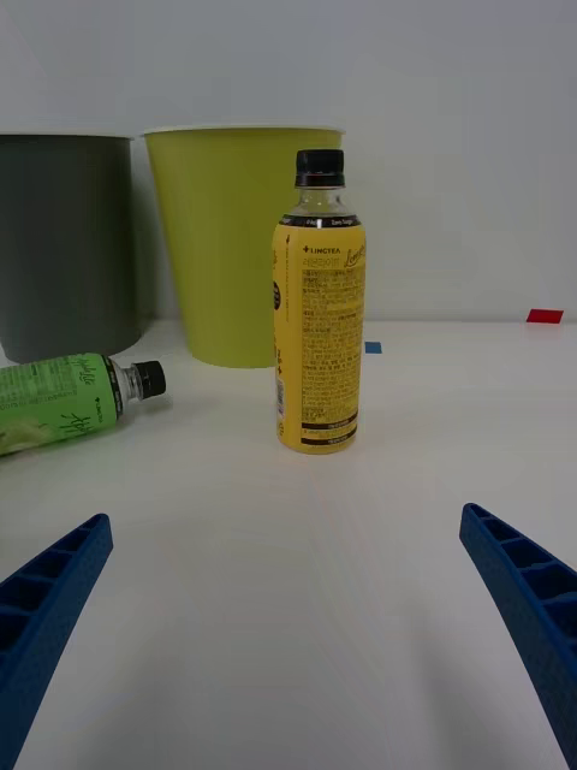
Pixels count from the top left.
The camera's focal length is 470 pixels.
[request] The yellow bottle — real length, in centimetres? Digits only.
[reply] 20.7
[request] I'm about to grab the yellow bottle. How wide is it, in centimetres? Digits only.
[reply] 6.0
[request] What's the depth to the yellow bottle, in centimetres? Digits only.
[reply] 30.7
